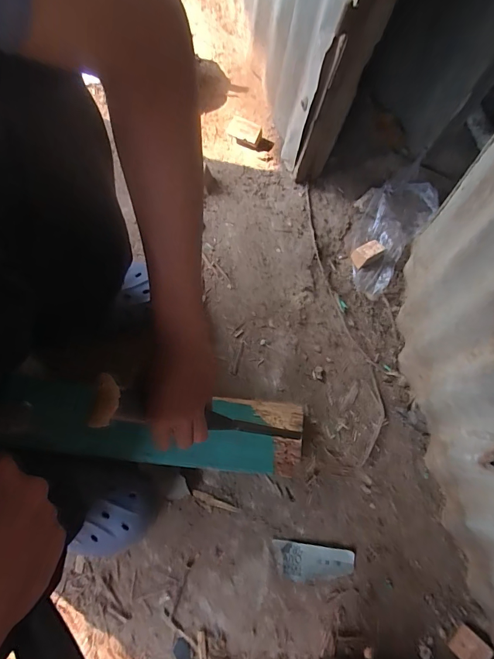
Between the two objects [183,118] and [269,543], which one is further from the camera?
[269,543]

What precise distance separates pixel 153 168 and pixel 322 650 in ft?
1.92

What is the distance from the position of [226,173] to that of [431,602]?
0.72 meters

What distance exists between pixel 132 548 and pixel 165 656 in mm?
132

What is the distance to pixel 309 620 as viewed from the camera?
491 mm

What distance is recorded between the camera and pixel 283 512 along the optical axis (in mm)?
532

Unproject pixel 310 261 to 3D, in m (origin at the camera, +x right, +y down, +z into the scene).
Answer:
(0.107, -0.114, 0.643)

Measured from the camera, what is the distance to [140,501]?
486 mm

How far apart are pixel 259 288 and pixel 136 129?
36.7 cm

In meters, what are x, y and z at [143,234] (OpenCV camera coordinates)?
(-0.086, -0.078, 0.316)

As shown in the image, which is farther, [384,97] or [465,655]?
[384,97]

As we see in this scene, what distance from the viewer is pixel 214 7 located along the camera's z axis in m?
0.84

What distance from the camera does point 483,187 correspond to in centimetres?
43.7

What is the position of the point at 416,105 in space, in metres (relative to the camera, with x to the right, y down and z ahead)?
(0.301, -0.397, 0.680)

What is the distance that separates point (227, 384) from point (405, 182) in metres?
0.46

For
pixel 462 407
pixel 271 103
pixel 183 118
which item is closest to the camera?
pixel 183 118

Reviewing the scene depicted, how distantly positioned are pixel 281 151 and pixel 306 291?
269mm

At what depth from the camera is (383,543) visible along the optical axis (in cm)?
52.6

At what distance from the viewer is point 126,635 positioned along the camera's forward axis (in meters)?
0.49

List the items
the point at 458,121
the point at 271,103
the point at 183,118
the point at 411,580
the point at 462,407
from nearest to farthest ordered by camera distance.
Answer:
the point at 183,118 < the point at 462,407 < the point at 411,580 < the point at 458,121 < the point at 271,103

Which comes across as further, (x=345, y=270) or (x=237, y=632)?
(x=345, y=270)

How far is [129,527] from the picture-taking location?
0.47 m

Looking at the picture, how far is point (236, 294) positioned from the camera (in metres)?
0.62
